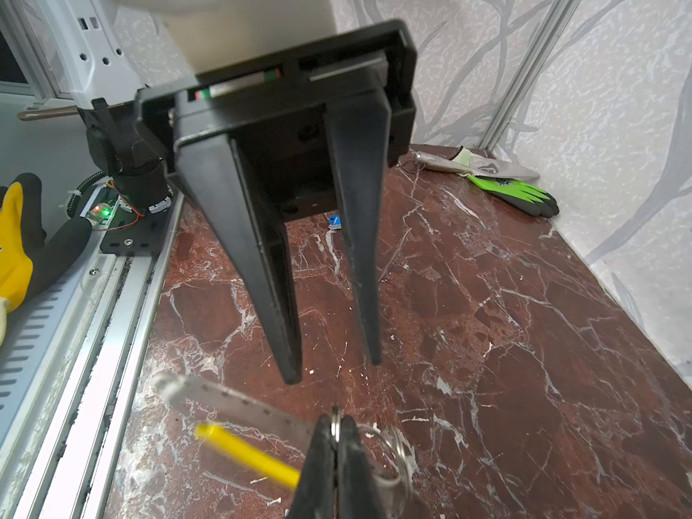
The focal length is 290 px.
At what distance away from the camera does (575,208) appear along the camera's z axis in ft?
2.04

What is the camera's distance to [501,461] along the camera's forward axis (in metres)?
0.32

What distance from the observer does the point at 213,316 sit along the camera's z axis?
346mm

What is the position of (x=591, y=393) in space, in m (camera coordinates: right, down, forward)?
(0.315, 0.162, 0.392)

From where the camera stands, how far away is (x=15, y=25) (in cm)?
47.8

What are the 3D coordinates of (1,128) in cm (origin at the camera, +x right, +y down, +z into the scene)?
(-58.7, -20.9, 46.7)

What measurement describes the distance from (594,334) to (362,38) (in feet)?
1.78

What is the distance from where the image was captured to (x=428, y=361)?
1.214 feet

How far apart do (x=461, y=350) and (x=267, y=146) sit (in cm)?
36.9

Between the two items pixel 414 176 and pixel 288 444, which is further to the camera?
pixel 414 176

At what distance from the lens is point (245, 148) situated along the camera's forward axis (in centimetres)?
10.2

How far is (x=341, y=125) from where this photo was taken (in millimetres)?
93

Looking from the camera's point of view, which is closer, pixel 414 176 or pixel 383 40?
pixel 383 40

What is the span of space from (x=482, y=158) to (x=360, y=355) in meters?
0.55

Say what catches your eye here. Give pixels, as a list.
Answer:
- blue-headed key (334,222)

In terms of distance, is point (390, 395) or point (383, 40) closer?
point (383, 40)

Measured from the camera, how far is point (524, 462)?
320 millimetres

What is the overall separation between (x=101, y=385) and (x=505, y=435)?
1.413 feet
